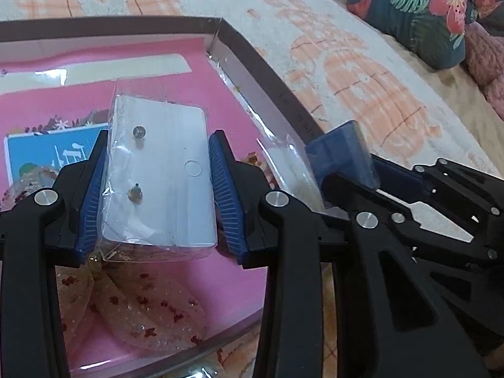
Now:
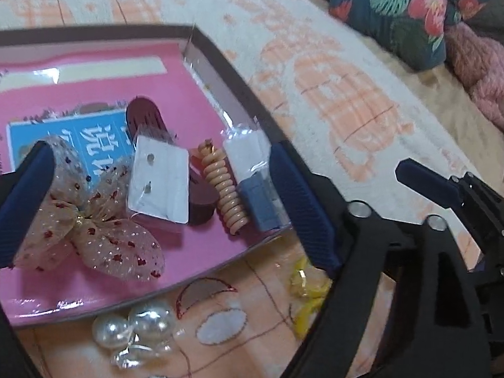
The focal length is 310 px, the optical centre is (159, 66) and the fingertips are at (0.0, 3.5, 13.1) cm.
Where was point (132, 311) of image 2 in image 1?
[171, 375]
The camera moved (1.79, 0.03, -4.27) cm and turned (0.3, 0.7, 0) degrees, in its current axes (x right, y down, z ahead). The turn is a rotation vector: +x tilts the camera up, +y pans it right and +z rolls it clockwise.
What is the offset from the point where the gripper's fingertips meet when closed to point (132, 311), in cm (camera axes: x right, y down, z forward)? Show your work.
In image 1: (171, 375)
Lens distortion: too large to triangulate
Depth ~ 11.8 cm
Right of the camera ~ -1.4 cm
Down from the camera ~ 12.3 cm
From the fingertips = (right, down, depth) - fingertips = (-1.4, 12.3, 11.8) - (0.0, 3.5, 13.1) = (-1.4, 8.8, -1.3) cm
Between the fingers? no
